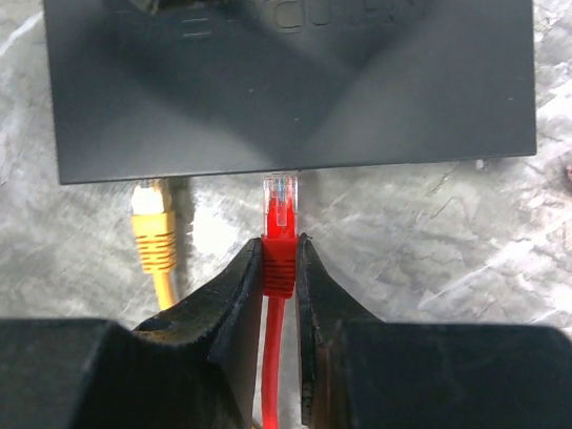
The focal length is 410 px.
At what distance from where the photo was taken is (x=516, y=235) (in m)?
0.157

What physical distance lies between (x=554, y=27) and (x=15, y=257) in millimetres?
230

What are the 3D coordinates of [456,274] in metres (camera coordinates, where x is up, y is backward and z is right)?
(-0.023, -0.160, 0.066)

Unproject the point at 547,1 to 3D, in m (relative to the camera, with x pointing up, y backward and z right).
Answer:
(0.078, -0.146, 0.096)

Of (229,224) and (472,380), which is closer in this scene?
(472,380)

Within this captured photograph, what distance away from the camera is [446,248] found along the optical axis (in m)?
0.159

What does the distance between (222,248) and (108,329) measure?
0.426 ft

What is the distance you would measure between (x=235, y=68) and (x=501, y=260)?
12.1cm

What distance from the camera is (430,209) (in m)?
0.158

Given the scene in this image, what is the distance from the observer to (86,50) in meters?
0.135

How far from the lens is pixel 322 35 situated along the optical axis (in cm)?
12.9

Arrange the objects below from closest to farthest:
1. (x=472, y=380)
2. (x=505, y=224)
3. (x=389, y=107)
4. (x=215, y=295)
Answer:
(x=472, y=380) < (x=215, y=295) < (x=389, y=107) < (x=505, y=224)

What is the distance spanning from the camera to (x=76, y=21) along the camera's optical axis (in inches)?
5.29

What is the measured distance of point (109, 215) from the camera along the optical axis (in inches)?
6.60

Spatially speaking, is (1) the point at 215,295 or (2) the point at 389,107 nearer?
(1) the point at 215,295

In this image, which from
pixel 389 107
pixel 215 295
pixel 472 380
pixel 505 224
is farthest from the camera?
pixel 505 224

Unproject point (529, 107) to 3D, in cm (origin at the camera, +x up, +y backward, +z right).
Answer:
(3.4, -12.8, 7.7)

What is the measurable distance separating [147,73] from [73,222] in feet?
0.240

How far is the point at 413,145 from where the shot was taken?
131mm

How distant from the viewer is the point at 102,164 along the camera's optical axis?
139 mm

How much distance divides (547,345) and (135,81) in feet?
0.444

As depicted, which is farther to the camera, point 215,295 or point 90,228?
point 90,228

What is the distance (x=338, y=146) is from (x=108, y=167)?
76mm
